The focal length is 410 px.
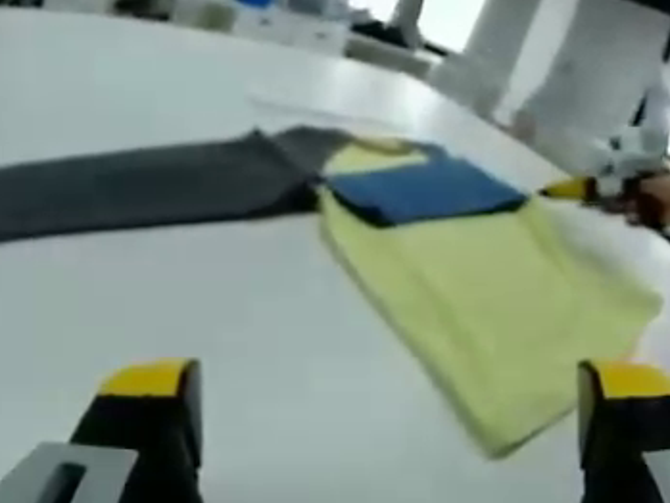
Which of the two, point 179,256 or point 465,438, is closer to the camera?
point 465,438

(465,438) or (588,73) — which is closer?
(465,438)

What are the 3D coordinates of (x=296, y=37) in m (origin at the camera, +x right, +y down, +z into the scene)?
(-0.272, -1.325, 2.303)

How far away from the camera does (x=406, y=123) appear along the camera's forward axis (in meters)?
0.71

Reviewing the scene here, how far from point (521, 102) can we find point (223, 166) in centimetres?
458.7

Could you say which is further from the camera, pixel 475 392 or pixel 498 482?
pixel 475 392

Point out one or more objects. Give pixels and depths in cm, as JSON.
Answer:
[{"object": "garment", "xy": [425, 191], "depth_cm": 44.4}, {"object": "yellow template", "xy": [496, 290], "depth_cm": 32.2}]

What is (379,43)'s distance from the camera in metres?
2.64

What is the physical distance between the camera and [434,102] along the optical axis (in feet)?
3.37

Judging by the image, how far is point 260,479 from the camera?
14.9cm

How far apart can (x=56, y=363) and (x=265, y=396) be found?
10.3cm

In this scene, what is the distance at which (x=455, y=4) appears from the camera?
4.57 m

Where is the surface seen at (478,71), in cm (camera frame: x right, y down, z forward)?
(101.8, -127.4, 258.1)

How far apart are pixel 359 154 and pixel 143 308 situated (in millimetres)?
346

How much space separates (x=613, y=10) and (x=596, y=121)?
1464 millimetres

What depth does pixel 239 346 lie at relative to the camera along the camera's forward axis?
8.09 inches

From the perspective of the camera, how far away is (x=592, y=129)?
3834 mm

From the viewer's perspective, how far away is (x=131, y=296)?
205 mm
